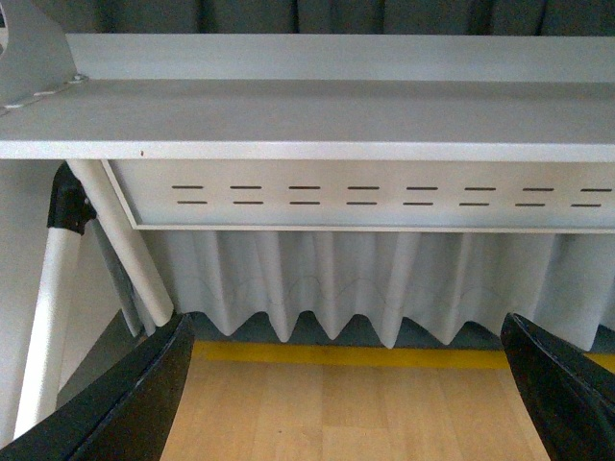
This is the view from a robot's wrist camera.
Seen from the camera, of the spot at pixel 138,256 and the spot at pixel 17,22 the further one is the spot at pixel 138,256.
From where the picture was taken, the spot at pixel 271,398 is about 739 millimeters away.
The estimated depth of the spot at pixel 201,218 from the camera is 601 millimeters.
The distance from the camera to the spot at pixel 412,441 is 661 millimeters.
